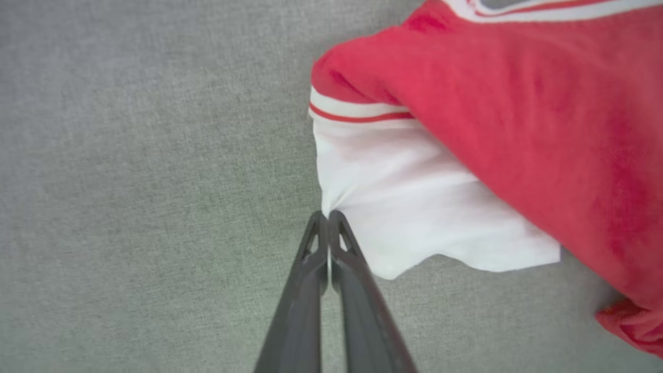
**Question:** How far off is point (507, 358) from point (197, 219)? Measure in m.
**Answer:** 0.200 m.

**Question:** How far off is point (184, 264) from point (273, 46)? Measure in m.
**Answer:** 0.119 m.

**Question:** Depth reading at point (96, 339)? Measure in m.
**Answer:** 0.139 m.

